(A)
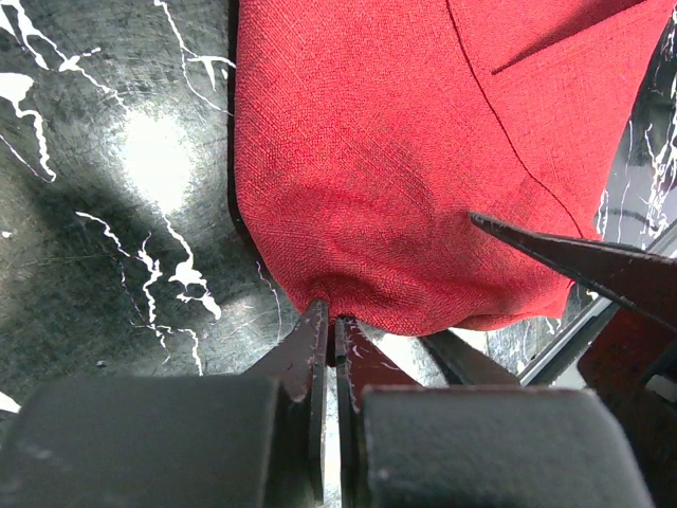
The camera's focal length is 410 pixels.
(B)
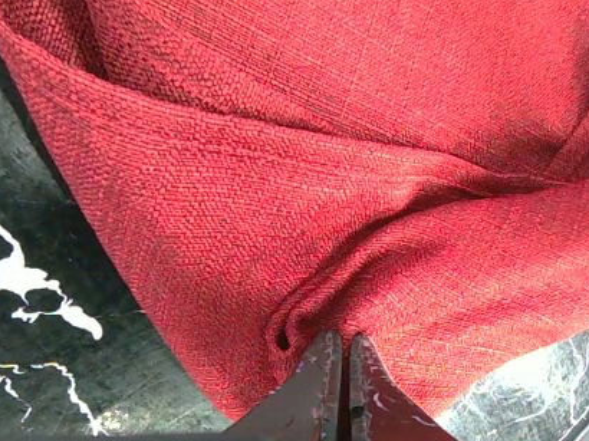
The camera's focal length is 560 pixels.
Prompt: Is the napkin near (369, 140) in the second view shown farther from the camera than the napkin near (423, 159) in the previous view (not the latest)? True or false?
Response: false

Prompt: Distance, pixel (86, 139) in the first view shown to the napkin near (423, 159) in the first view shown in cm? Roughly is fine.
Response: 13

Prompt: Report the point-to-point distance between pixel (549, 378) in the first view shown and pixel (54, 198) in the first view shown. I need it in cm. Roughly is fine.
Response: 36

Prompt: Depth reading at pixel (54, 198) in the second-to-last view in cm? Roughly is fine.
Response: 12

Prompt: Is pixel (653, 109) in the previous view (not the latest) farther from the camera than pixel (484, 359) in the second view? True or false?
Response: true

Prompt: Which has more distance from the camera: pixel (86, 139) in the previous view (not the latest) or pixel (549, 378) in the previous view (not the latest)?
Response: pixel (549, 378) in the previous view (not the latest)

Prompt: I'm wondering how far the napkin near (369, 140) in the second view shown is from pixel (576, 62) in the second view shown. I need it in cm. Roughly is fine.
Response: 8

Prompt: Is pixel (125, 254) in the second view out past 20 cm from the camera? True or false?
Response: false

